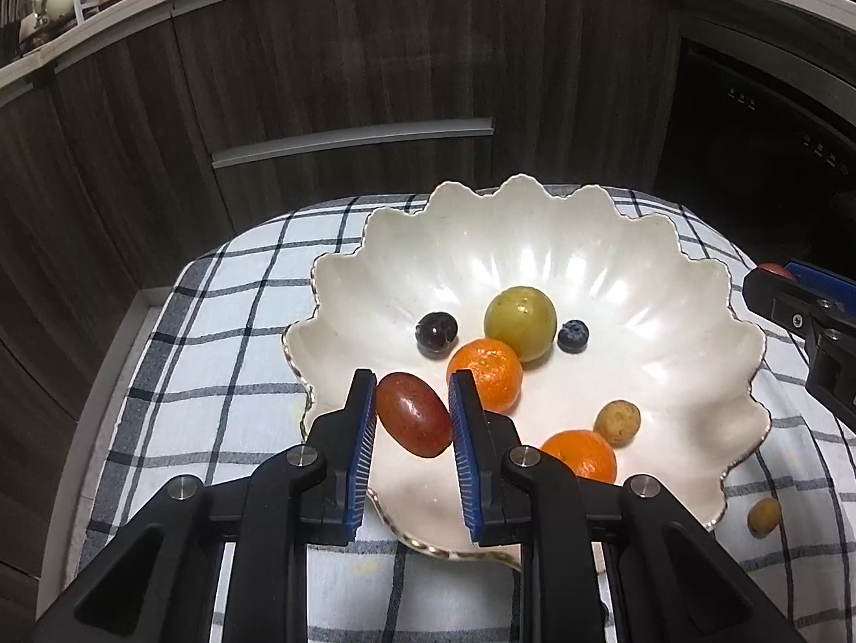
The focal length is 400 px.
For someone standing behind the camera and looking the same way, is the scalloped white bowl at (671, 349) to their right or left?
Answer:
right
Someone ordered these by distance from the lens, farthest first: the glossy oval red tomato at (411, 411), then the yellow-green round fruit at (519, 317). Is that correct or wrong?
Answer:
wrong
I want a half-size crop that includes the part of the scalloped white bowl at (671, 349). Which half do I discard, right or left?
Answer:
left
